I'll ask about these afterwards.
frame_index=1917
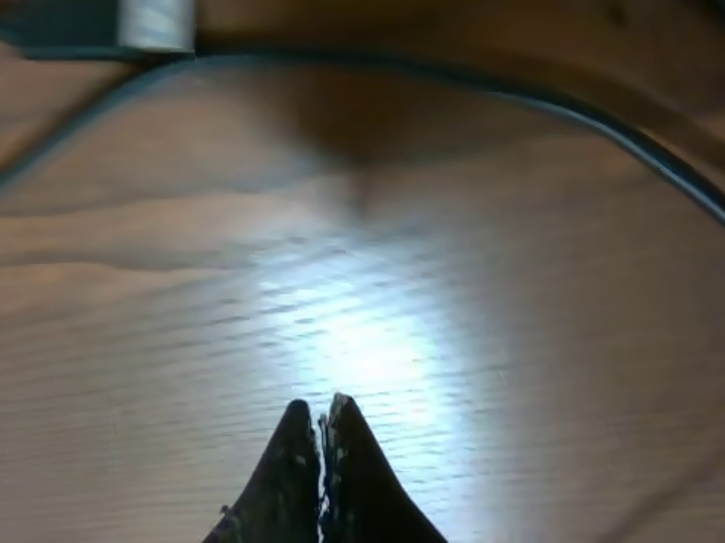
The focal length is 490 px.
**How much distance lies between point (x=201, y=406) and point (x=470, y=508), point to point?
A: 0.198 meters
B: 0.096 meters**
B

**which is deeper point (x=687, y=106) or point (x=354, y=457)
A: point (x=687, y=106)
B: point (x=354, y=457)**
A

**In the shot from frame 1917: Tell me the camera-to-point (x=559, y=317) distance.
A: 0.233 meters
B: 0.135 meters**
B

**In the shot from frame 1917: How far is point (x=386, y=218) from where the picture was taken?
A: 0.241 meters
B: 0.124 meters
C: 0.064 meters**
B

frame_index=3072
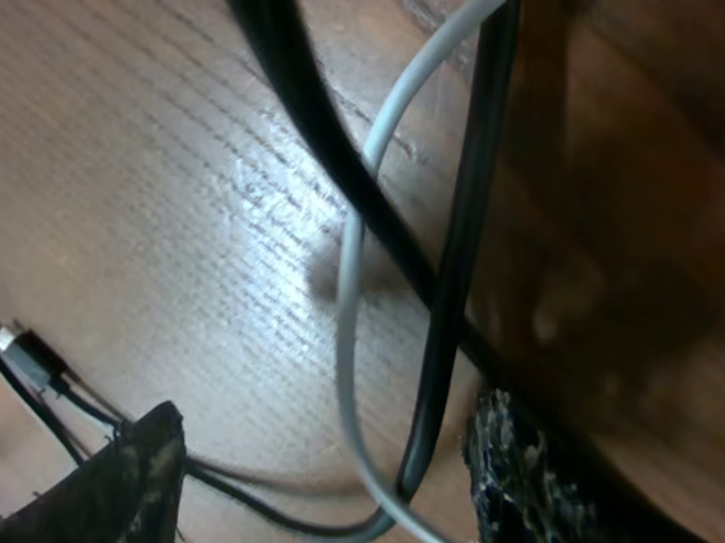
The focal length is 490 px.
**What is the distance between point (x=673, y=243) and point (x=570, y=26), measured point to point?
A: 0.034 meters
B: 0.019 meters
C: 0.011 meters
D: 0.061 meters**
A

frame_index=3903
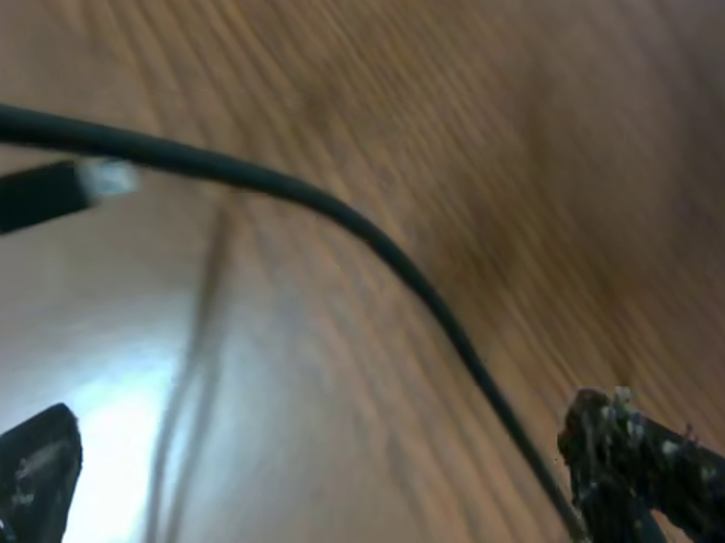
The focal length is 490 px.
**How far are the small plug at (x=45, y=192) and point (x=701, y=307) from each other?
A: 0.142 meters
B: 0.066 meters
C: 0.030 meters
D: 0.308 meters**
D

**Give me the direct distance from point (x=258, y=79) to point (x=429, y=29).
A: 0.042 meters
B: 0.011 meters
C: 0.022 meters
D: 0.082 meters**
D

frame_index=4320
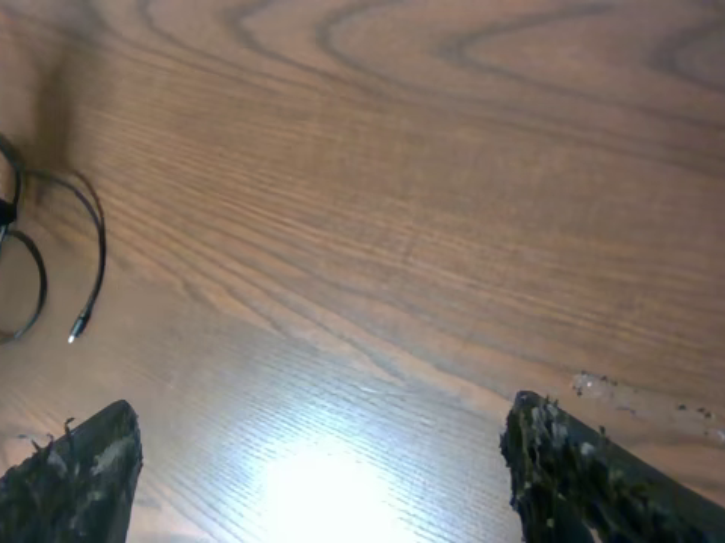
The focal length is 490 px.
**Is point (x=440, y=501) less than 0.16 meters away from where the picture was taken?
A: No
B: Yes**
A

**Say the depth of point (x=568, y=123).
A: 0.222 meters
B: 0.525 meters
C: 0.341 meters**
C

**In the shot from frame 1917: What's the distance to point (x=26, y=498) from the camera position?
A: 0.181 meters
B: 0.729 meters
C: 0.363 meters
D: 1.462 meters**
A

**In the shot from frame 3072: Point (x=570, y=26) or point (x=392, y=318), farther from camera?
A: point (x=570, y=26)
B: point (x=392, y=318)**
B

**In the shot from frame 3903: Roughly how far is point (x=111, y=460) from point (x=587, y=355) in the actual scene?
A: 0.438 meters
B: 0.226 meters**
B

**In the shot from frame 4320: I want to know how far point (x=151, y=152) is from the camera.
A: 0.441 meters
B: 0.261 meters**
A

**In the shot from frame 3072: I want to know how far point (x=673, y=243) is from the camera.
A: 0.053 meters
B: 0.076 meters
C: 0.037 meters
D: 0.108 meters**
B

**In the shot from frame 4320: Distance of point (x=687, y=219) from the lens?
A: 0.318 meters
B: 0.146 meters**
A

